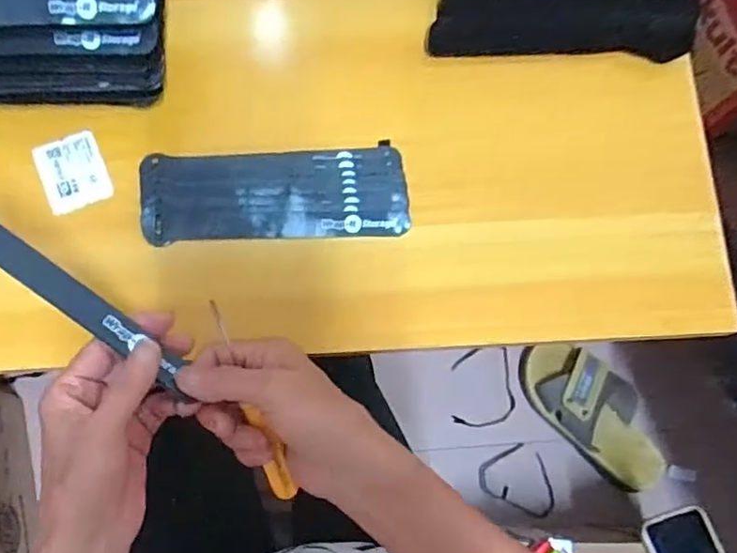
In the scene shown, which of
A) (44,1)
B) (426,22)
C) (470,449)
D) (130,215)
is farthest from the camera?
(470,449)

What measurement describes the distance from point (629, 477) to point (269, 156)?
74.2 centimetres

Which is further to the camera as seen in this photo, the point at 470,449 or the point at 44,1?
the point at 470,449

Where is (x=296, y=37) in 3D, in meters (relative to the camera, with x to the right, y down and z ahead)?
(-0.065, -0.193, 0.519)

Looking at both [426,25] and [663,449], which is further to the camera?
[663,449]

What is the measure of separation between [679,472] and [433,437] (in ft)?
1.18

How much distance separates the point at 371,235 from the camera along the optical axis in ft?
1.52

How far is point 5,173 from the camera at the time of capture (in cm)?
43.1

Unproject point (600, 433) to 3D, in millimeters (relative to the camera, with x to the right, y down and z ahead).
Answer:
(336, 240, 927)

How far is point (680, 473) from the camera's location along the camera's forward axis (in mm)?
940

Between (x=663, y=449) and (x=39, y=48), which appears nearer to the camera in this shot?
(x=39, y=48)

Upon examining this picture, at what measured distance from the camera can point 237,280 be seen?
0.43m

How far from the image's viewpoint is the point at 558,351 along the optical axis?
37.90 inches

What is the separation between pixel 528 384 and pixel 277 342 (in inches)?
28.26

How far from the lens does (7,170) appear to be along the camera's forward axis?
0.43 m

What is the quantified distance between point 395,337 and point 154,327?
0.20m

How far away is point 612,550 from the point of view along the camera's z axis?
2.461 feet

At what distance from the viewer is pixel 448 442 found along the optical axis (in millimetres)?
922

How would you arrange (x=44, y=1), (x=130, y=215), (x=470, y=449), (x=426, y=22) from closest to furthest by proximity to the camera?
1. (x=44, y=1)
2. (x=130, y=215)
3. (x=426, y=22)
4. (x=470, y=449)

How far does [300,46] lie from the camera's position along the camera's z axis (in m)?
0.52

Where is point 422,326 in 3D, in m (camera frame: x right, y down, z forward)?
(0.037, 0.040, 0.454)

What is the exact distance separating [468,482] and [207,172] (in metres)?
0.67

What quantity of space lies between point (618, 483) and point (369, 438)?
752 millimetres
